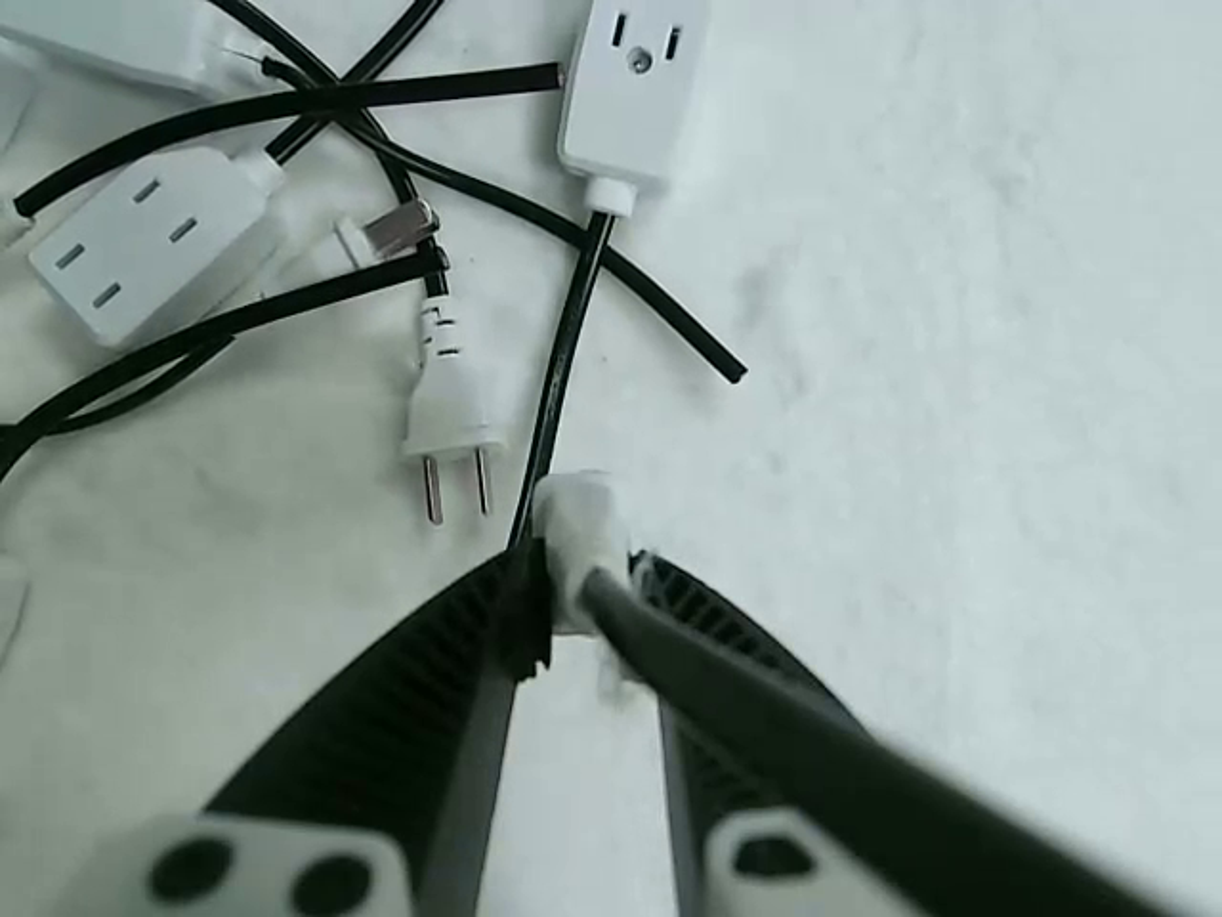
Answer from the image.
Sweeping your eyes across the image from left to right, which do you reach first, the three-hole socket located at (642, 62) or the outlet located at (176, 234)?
the outlet
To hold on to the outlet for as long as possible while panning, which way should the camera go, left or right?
left
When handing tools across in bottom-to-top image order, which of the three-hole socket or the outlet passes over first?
the outlet
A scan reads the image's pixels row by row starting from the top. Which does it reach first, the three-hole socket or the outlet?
the three-hole socket
